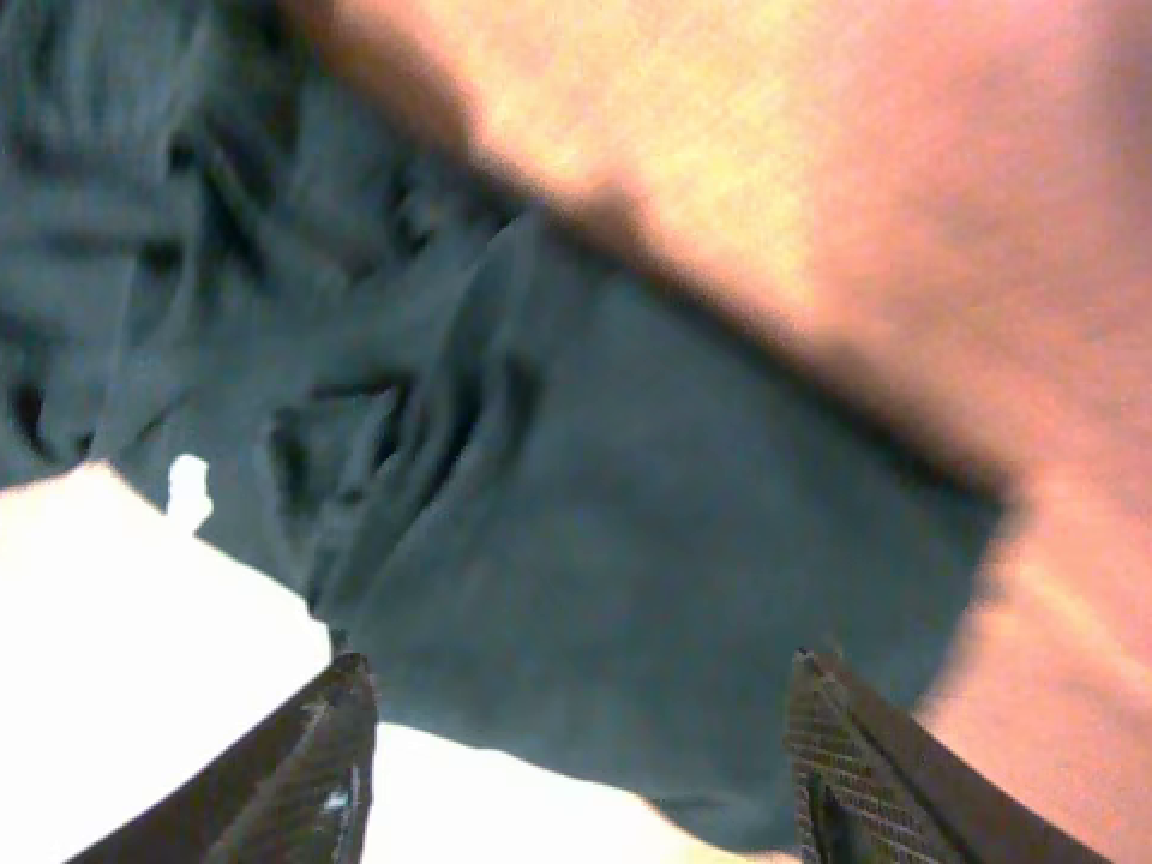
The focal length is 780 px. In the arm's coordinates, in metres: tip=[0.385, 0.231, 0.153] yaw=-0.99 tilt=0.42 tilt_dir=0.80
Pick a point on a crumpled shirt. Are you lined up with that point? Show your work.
Crumpled shirt: pixel (534, 481)
Where the gripper would land: (617, 551)
Gap right in the picture ≈ -0.023 m
Gap up in the picture ≈ 0.018 m
Picture right, in the arm's axes = (cos(yaw), sin(yaw)) = (cos(-0.99), sin(-0.99)) = (0.549, -0.836)
Picture up, in the arm's axes = (-sin(yaw), cos(yaw)) = (0.836, 0.549)
Move = gap right * picture right + gap up * picture up = -0.023 * (0.549, -0.836) + 0.018 * (0.836, 0.549) = (0.002, 0.029) m
Target = tip + move = (0.385, 0.231) + (0.002, 0.029) = (0.387, 0.260) m
Distance to move = sqrt(0.002^2 + 0.029^2) = 0.029 m
Lined up (within 0.02 m)? 0.029 >= 0.02, so no
